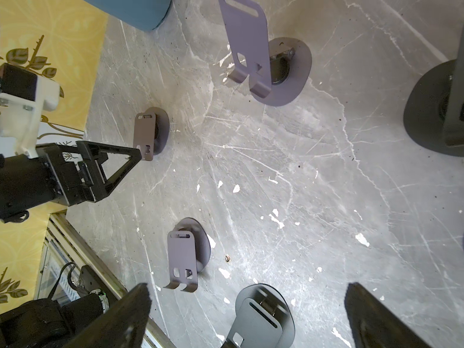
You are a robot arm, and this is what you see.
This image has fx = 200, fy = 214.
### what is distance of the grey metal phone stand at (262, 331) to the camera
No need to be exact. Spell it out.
Twenty-six centimetres

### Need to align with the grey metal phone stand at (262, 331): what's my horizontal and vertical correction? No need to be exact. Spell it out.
Two centimetres to the right, nineteen centimetres down

